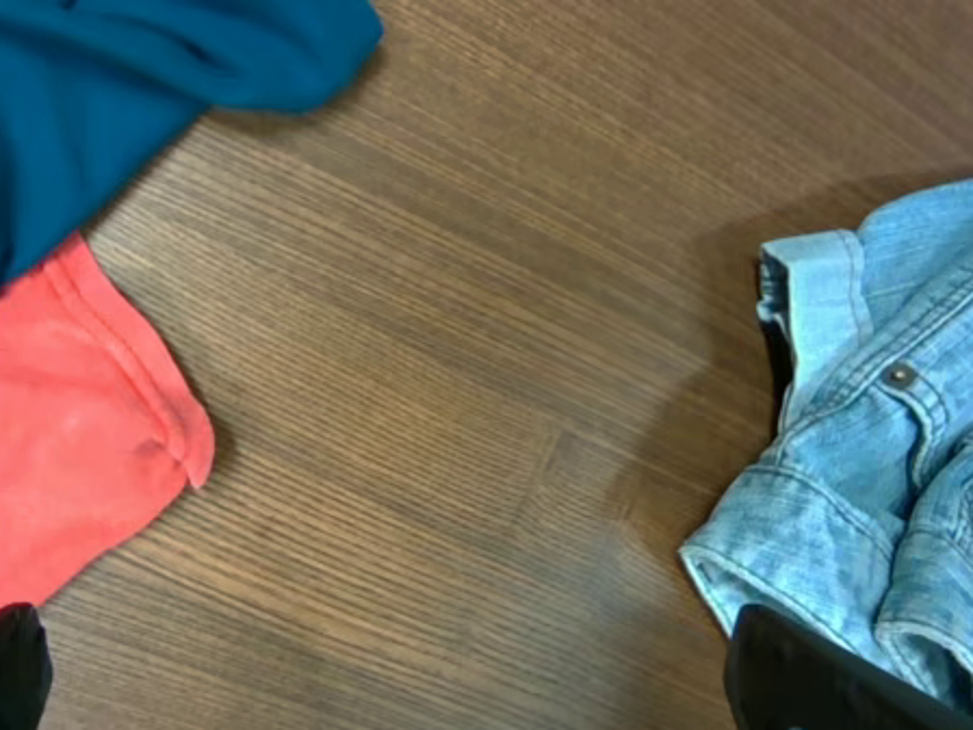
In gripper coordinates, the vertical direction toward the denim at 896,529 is down.
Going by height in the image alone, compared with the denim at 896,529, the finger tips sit lower.
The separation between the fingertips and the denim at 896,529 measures 21.7 cm.
